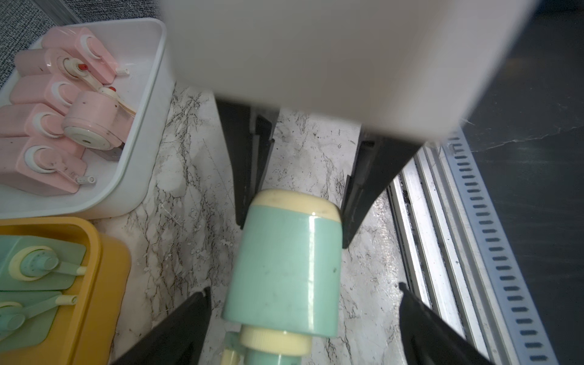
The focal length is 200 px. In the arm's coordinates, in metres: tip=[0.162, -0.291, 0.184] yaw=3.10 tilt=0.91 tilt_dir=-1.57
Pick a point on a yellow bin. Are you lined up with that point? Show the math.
Yellow bin: at (78, 342)
Spot straight below the gripper: (299, 301)
Gap right in the picture ~ -0.221 m
Gap up in the picture ~ -0.039 m
Picture right, in the arm's axes = (cos(yaw), sin(yaw)) = (cos(3.10), sin(3.10)) = (-0.999, 0.042)
Picture up, in the arm's axes = (-sin(yaw), cos(yaw)) = (-0.042, -0.999)
Move = gap right * picture right + gap up * picture up = -0.221 * (-0.999, 0.042) + (-0.039) * (-0.042, -0.999) = (0.222, 0.030) m
Target = tip + move = (0.162, -0.291) + (0.222, 0.030) = (0.384, -0.261) m
Length of the move = sqrt(0.222**2 + 0.030**2) = 0.224 m
Lined up (within 0.02 m)? 0.224 >= 0.02, so no
